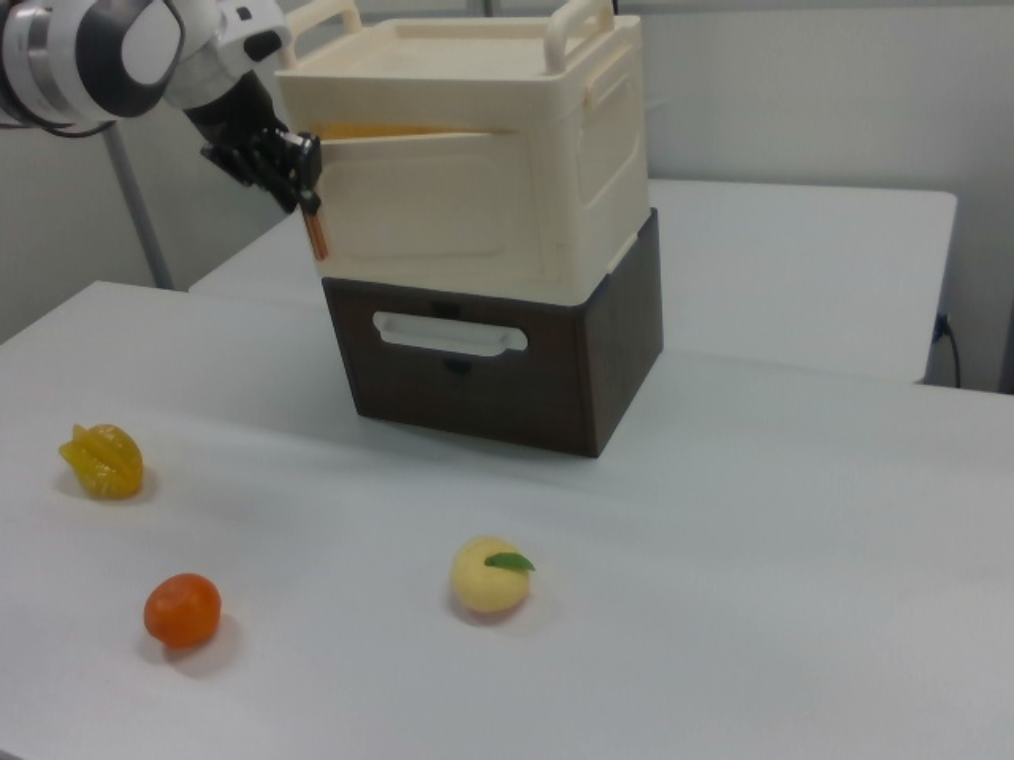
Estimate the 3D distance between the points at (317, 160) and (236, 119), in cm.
9.6
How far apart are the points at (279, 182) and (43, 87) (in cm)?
29.7
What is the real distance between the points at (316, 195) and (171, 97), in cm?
18.9
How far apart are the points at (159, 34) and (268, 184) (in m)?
0.254
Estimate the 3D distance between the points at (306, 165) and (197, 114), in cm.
11.0
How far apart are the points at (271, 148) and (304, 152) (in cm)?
3.6
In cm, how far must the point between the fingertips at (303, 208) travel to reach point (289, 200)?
1.7
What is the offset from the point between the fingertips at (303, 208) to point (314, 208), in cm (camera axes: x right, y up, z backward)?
1.6, -0.4, 2.0
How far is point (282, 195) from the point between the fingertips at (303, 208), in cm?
2.6
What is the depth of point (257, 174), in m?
0.969
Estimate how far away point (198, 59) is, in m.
0.818
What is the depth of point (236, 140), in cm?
89.4
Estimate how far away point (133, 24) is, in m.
0.722
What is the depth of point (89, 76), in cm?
71.3
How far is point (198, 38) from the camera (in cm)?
81.0
